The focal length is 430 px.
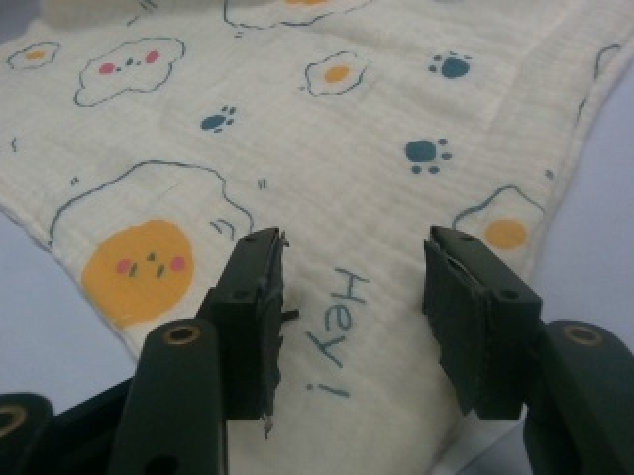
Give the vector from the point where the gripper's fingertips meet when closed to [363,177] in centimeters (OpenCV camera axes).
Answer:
(0.7, -2.7, 3.5)

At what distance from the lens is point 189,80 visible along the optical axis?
0.200 meters

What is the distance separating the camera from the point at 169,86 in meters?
0.200

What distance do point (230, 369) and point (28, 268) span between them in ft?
0.371

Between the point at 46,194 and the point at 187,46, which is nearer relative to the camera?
the point at 46,194

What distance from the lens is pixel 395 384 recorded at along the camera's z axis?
108 mm

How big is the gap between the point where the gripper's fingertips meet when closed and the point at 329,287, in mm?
17

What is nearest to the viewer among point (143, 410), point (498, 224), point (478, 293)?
point (143, 410)

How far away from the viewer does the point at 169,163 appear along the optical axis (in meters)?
0.169

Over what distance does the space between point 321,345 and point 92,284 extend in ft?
0.260

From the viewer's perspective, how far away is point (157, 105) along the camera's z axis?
19.2cm

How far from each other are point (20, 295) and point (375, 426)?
12.1 centimetres

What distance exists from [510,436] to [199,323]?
0.078 meters

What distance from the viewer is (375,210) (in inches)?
5.46

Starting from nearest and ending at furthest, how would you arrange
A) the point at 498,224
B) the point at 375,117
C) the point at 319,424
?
the point at 319,424, the point at 498,224, the point at 375,117

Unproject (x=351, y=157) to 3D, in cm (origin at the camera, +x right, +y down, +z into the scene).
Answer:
(1.2, -2.9, 15.3)

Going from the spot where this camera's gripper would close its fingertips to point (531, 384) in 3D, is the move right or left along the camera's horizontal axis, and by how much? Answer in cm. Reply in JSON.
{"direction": "right", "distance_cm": 2.5}

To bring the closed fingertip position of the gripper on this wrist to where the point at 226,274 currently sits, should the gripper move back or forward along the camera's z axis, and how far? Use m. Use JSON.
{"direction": "back", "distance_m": 0.030}

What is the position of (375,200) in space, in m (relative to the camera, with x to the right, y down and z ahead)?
(0.019, -0.012, 0.140)

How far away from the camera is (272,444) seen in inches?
4.13

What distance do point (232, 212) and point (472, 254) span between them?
8.9 cm

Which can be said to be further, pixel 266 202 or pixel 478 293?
pixel 266 202

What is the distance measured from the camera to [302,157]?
15.7cm

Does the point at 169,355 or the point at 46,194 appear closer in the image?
the point at 169,355

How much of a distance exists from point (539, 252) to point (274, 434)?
86mm

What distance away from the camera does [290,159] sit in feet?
0.517

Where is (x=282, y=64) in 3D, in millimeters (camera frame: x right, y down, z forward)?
(-16, -78, 194)
